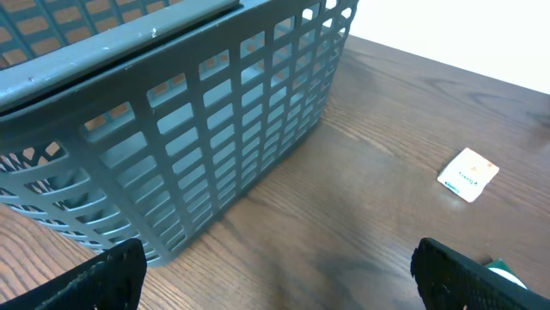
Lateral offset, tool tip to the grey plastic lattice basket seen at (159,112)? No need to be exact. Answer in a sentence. Taken left-right from the claw, the grey plastic lattice basket seen at (159,112) is located 3 in left.
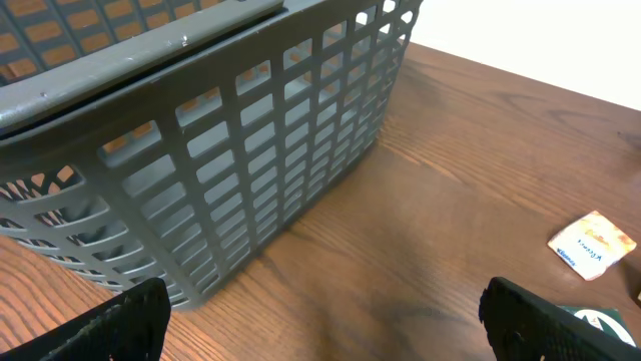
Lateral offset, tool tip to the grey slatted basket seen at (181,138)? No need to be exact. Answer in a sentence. Taken left-right from the claw, the grey slatted basket seen at (181,138) is located 3 in left.
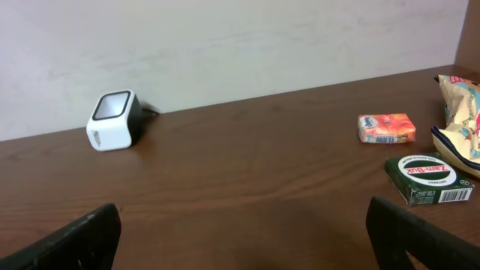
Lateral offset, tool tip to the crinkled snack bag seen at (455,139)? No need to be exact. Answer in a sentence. Taken left-right from the claw, the crinkled snack bag seen at (455,139) is located 10 in right.
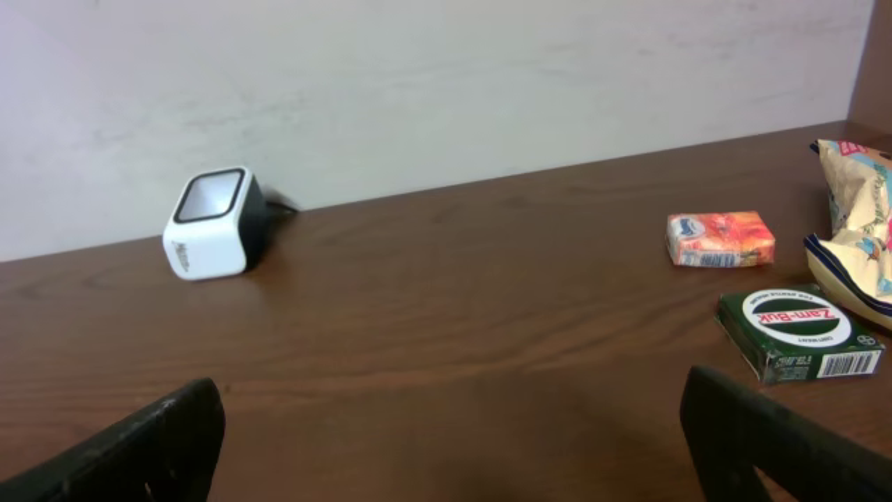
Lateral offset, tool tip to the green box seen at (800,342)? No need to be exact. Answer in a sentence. Taken left-right from the claw, the green box seen at (800,342) is located 9 in right.
